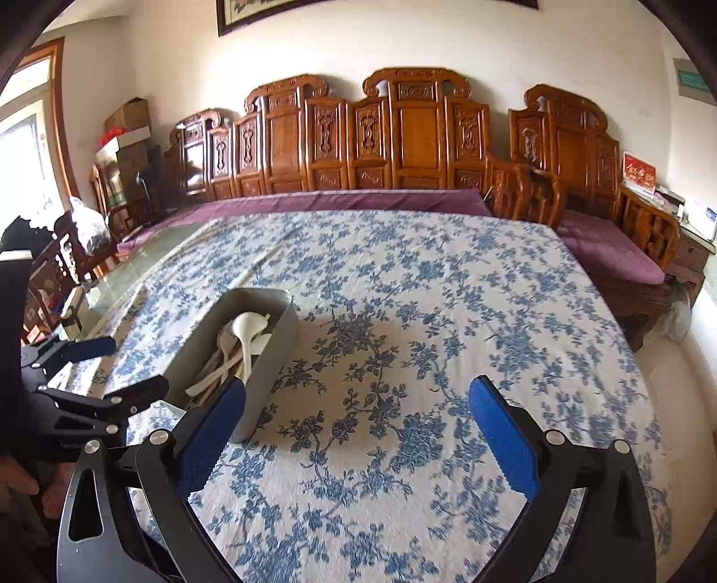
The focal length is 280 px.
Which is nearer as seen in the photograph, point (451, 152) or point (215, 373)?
point (215, 373)

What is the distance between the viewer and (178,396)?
283 mm

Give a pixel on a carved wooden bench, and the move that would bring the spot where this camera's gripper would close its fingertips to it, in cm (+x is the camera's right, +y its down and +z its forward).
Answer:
[403,135], offset (22.4, -84.1, 101.1)

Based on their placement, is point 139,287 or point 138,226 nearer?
point 139,287

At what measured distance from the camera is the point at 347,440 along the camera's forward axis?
0.256m

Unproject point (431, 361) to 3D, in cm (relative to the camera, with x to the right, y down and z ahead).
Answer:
(9.1, 7.2, 32.6)

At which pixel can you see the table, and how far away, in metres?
(448, 292), 0.430 metres

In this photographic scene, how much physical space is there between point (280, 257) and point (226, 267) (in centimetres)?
12.7

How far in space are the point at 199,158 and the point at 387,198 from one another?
1.321m

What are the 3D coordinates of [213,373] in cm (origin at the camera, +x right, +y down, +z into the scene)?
(-18.2, 8.9, 30.9)

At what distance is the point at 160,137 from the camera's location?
4.643 feet

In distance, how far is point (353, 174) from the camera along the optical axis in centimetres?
128.2

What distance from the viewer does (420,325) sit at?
0.378m

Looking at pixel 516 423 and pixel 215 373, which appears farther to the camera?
pixel 215 373

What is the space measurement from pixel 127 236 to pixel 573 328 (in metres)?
2.030

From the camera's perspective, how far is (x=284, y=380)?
322 mm

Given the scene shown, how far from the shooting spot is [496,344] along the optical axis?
0.336 meters

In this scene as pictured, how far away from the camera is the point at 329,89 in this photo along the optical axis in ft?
3.696

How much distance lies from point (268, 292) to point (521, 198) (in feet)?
2.387

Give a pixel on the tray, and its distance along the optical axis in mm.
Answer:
(287, 341), 349 mm
